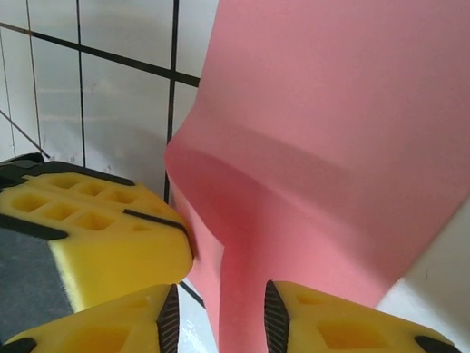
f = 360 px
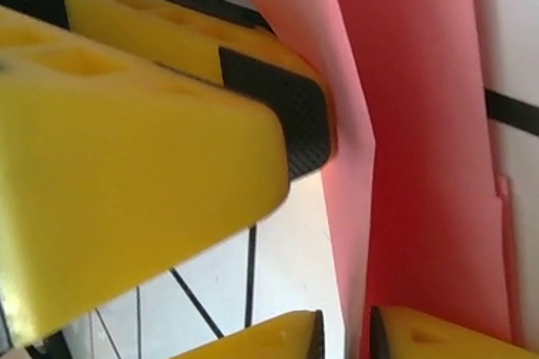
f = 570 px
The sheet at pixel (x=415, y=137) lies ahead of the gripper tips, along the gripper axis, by 0.01 m.
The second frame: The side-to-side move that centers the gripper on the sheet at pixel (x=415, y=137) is 0.01 m to the right.
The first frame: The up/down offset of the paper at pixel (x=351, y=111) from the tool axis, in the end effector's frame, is 0.04 m up.
